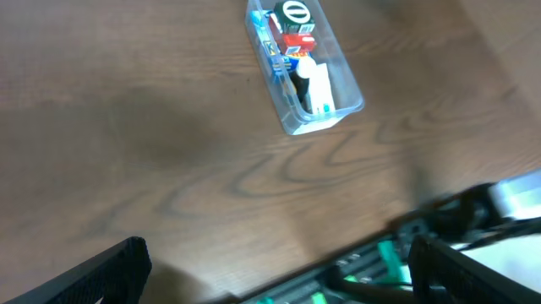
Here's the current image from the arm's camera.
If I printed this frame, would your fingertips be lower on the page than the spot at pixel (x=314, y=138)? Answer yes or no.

yes

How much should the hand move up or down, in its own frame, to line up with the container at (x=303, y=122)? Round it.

8 cm down

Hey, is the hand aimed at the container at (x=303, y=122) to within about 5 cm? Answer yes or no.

no

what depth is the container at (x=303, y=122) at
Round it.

46 cm

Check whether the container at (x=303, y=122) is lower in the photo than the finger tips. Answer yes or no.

no

